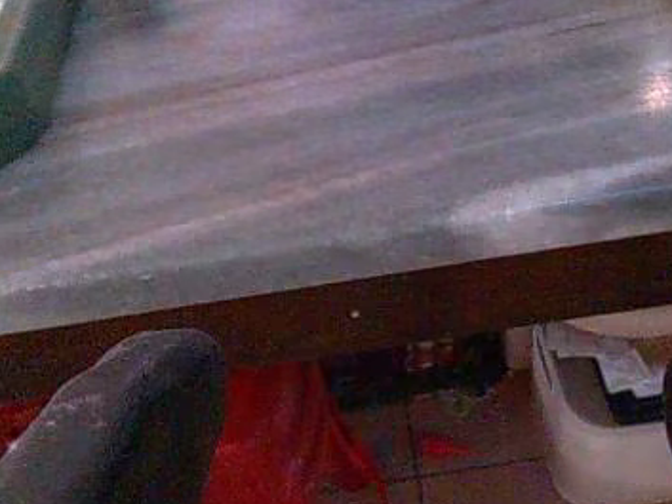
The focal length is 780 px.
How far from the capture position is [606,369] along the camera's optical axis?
2.301 ft

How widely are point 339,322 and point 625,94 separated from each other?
105mm

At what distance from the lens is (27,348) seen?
21.4 centimetres

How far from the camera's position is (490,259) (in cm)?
20.2

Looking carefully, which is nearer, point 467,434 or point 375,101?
point 375,101

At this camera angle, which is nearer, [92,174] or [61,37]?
[92,174]

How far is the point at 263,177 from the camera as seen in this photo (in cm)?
21.7

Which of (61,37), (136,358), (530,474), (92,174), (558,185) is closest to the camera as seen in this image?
(136,358)

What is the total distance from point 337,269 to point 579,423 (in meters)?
0.572

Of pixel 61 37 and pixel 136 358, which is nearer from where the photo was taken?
pixel 136 358

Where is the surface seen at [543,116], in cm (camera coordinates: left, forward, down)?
(-5.9, 21.7, -3.8)

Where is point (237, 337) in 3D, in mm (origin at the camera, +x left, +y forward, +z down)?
(28, 216, 24)

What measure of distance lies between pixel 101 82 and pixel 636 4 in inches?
6.93

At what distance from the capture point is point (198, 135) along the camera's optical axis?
0.234 metres

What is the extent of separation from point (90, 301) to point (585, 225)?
5.12 inches

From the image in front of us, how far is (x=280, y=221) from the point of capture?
0.204 meters

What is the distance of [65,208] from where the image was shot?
219 mm

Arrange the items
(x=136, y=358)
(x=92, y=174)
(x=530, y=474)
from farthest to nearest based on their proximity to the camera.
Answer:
(x=530, y=474) → (x=92, y=174) → (x=136, y=358)

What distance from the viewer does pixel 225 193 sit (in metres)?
0.214

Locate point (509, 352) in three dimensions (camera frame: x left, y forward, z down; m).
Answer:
(-0.207, 0.900, 0.121)

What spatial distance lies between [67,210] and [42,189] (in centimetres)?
1.3

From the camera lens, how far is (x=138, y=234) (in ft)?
0.684
